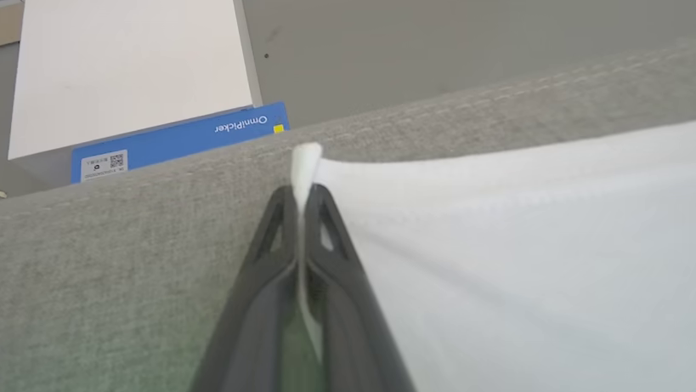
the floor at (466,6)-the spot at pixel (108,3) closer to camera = spot at pixel (108,3)
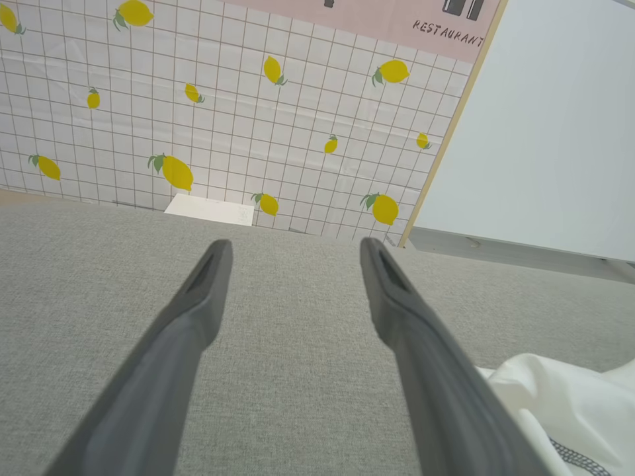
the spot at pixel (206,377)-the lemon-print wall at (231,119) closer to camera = spot at pixel (206,377)
